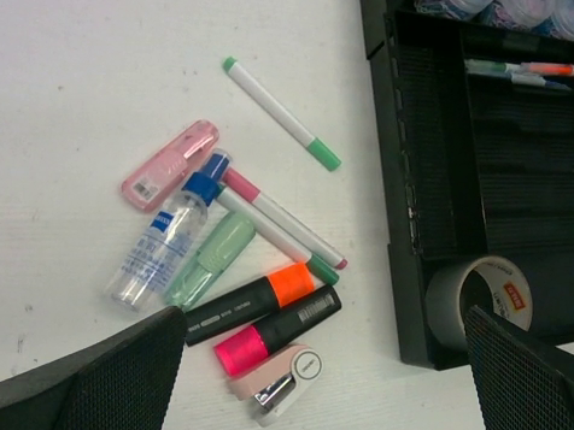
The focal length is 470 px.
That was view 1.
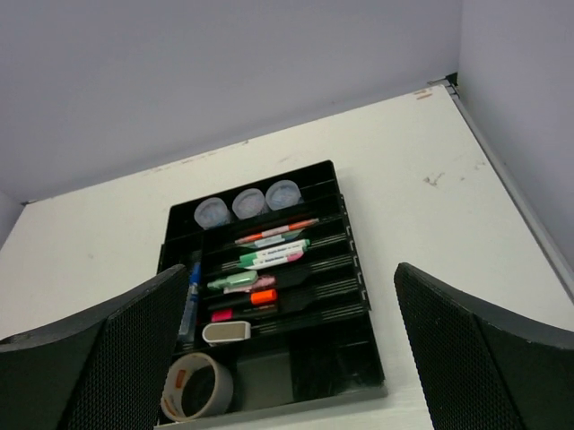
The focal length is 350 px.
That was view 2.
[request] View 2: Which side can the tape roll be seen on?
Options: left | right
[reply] left
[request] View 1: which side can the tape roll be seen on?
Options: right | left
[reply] right
